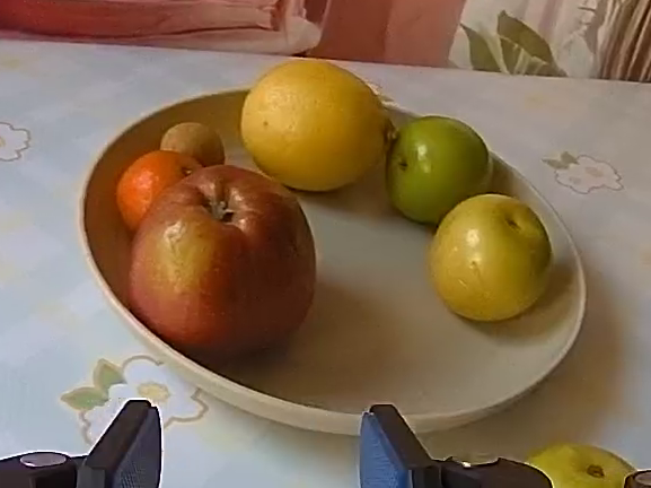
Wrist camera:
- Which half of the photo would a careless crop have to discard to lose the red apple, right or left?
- left
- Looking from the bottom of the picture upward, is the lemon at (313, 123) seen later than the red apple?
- yes
